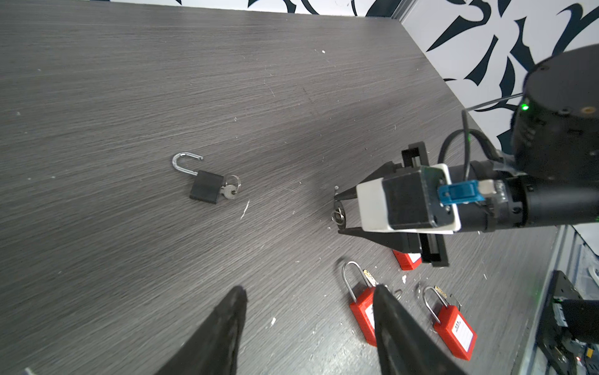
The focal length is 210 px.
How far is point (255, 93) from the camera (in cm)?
33.2
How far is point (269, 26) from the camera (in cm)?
41.3
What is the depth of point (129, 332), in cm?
17.7
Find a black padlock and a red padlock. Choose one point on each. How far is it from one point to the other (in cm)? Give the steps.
Black padlock: at (211, 185), depth: about 23.8 cm
Red padlock: at (454, 330), depth: about 27.7 cm
Gap across the image: about 35.4 cm
Depth gap = 27.7 - 23.8 = 3.9 cm
Total distance = sqrt(gap across the image^2 + depth gap^2) = sqrt(35.4^2 + 3.9^2) = 35.6 cm
